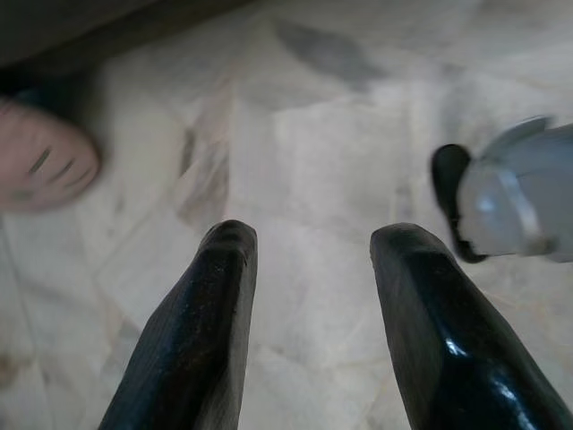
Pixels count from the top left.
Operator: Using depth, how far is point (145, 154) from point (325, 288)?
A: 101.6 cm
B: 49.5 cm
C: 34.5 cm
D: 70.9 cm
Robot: B: 49.5 cm
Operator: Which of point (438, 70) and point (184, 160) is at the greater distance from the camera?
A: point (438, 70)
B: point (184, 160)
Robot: B: point (184, 160)
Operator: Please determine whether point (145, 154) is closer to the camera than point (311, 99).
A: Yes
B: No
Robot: B: No
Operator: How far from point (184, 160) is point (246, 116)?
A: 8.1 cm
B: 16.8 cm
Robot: B: 16.8 cm
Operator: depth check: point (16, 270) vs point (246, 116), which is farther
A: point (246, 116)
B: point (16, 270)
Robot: B: point (16, 270)
